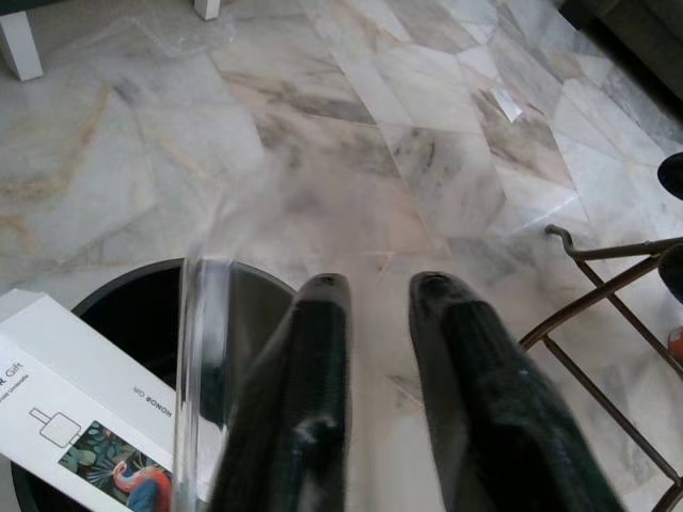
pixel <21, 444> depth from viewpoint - 29.4 cm.
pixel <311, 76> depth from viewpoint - 100.5 cm.
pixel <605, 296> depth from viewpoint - 76.1 cm.
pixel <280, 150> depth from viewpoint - 89.5 cm.
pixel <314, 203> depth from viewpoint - 88.0 cm.
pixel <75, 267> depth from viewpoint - 65.5 cm.
